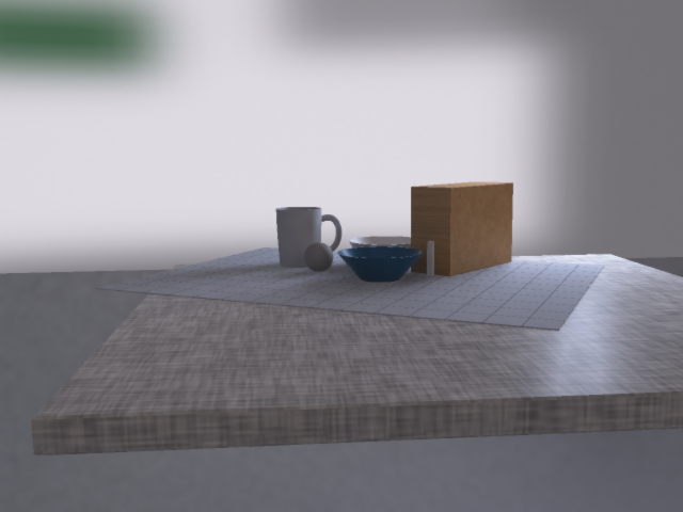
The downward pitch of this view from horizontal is 8°.
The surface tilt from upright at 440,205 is 0°.
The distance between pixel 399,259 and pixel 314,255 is 15.3 cm.
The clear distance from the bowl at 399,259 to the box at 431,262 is 0.7 cm.
